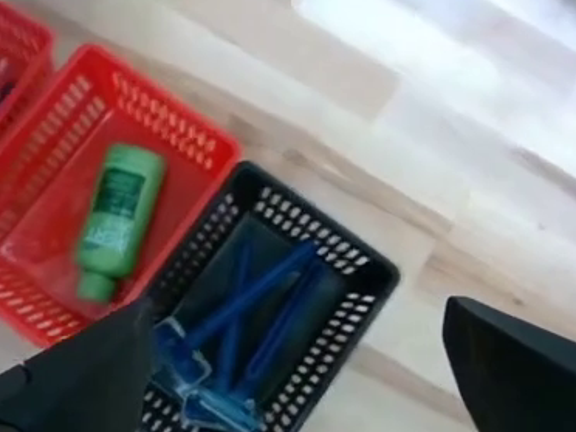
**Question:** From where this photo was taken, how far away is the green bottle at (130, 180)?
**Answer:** about 0.308m

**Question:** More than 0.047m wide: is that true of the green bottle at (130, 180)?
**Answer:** no

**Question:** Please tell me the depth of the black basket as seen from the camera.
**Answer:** about 0.323m

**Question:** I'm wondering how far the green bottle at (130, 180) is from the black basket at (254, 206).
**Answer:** about 0.078m

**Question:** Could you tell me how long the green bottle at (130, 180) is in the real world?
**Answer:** about 0.096m

